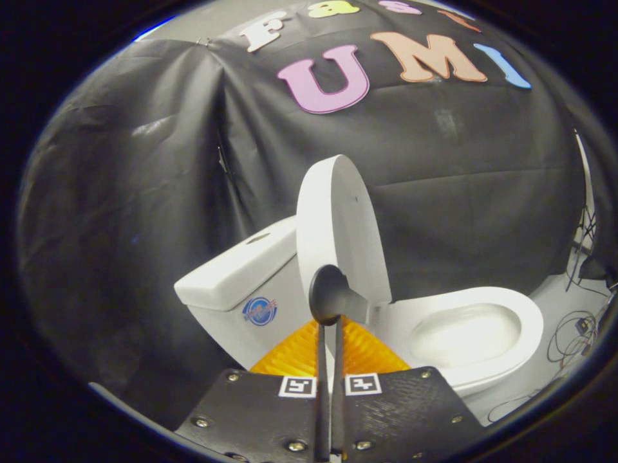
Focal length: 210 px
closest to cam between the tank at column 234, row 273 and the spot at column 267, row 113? The tank at column 234, row 273 sits closer.
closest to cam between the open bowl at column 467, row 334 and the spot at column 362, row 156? The open bowl at column 467, row 334 sits closer.
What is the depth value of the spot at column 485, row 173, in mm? Roughly 506 millimeters from the viewpoint.
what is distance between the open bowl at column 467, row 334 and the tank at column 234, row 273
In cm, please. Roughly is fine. ~51 centimeters
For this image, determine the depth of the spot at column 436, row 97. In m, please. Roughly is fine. 0.48 meters or so.
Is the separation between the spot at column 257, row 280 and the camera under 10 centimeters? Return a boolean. False
